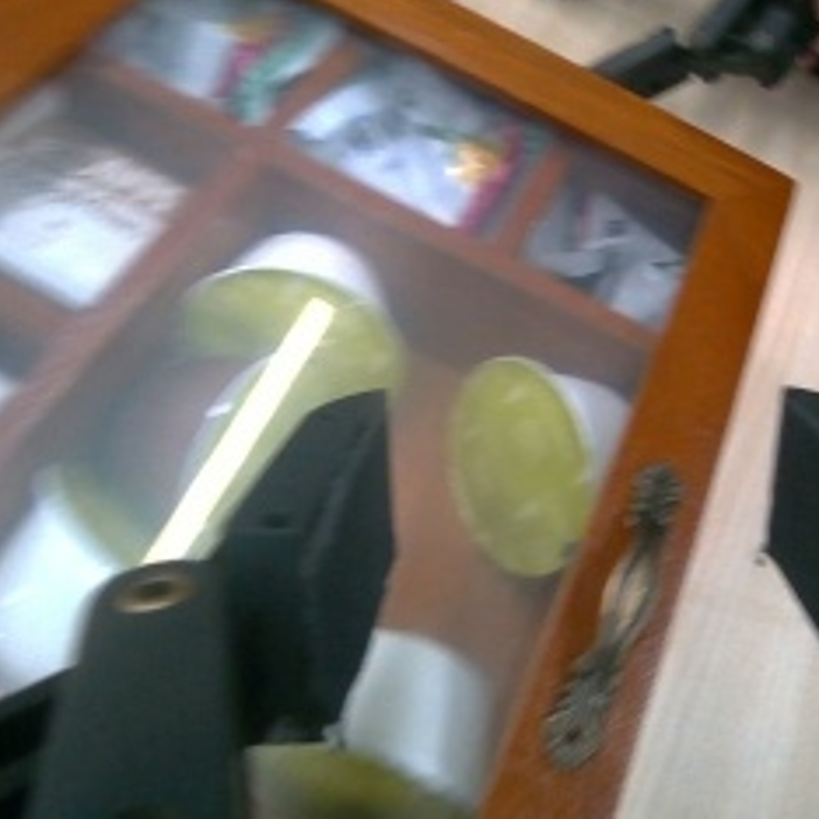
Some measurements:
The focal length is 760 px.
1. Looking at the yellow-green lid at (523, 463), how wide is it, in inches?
1.2 inches
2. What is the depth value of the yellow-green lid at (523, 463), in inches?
6.7 inches
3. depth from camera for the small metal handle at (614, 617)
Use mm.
145 millimeters
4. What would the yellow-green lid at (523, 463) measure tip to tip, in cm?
5.2 centimeters
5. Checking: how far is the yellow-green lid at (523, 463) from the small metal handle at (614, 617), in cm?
4.1 centimeters
